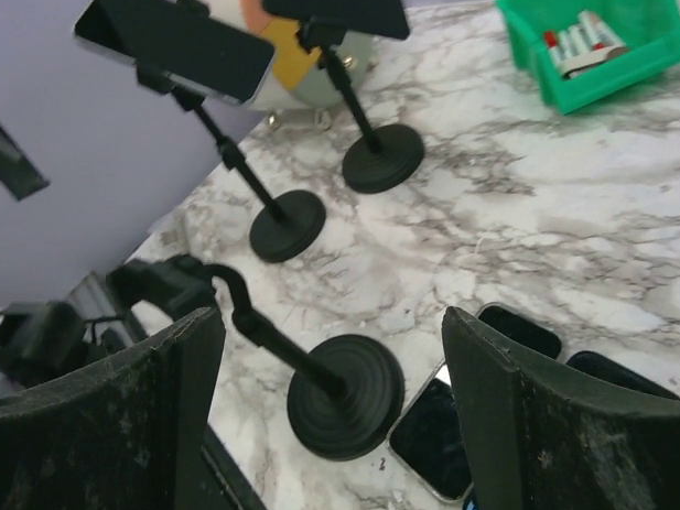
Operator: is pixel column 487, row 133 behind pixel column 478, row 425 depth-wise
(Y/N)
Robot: Y.
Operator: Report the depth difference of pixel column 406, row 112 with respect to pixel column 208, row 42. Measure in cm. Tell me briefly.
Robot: Just about 25.3 cm.
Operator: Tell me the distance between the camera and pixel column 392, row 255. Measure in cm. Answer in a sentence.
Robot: Pixel column 392, row 255 sits about 46.0 cm away.
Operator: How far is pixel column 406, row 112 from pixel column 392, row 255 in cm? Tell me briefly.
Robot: About 24.7 cm.
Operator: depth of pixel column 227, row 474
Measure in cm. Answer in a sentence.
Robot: The depth is 40.1 cm.
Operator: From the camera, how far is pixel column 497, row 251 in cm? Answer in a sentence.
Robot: Pixel column 497, row 251 sits about 40.1 cm away.
